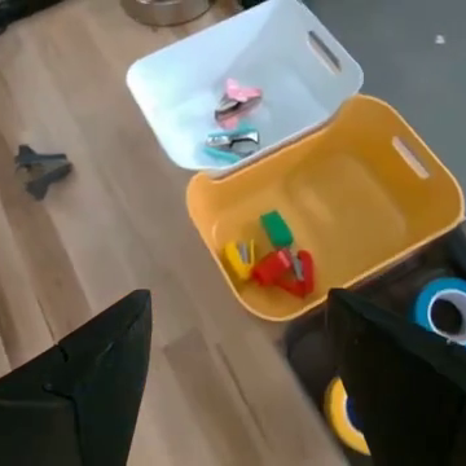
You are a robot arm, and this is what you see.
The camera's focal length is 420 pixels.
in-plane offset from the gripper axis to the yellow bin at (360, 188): Right: 15cm and down: 5cm.
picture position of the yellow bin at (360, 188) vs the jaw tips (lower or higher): Higher.
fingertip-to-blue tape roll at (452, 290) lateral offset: Right: 19cm.
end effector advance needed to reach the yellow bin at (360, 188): 32cm.
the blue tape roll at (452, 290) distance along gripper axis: 20cm.
